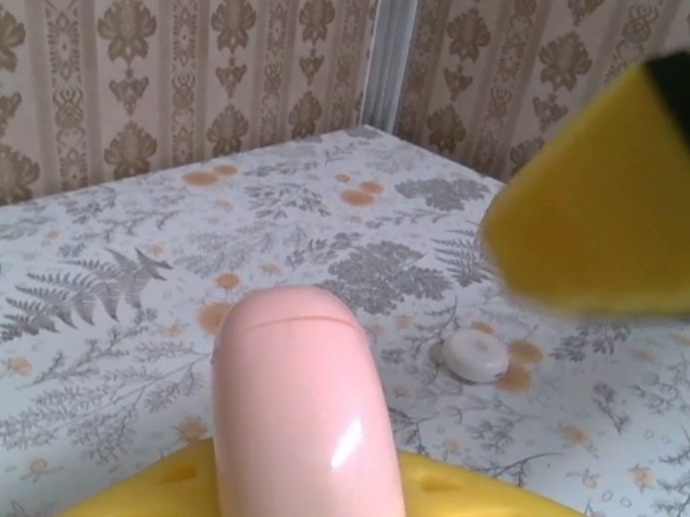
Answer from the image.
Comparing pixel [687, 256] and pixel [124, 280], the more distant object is pixel [124, 280].
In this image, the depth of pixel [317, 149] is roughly 33.1 inches.
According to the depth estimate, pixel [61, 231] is 22.4 inches from the camera.
